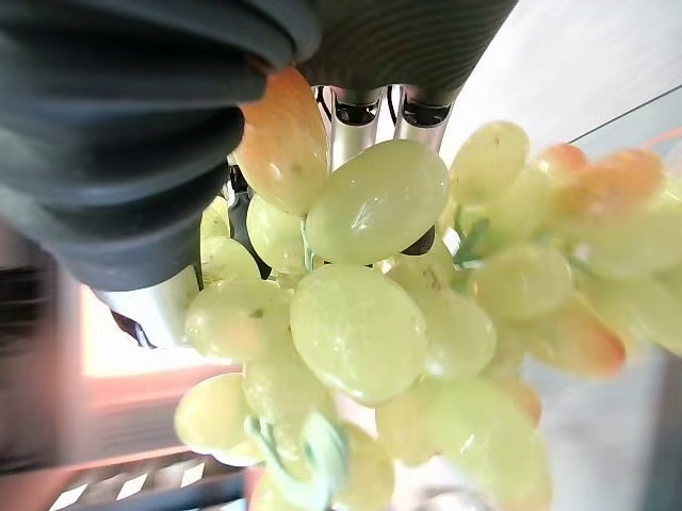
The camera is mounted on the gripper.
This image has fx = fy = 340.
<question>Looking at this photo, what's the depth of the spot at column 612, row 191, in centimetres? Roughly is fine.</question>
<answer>Somewhere near 8 centimetres.</answer>
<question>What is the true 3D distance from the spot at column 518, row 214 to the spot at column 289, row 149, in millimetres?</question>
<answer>approx 75 millimetres</answer>
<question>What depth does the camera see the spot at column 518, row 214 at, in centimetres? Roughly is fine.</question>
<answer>Estimated at 11 centimetres.</answer>
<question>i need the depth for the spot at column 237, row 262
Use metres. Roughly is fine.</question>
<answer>Roughly 0.11 metres.</answer>
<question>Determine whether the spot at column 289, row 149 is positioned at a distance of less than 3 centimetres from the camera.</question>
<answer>nope</answer>
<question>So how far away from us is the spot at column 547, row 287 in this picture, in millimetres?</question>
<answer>95 millimetres from the camera.</answer>
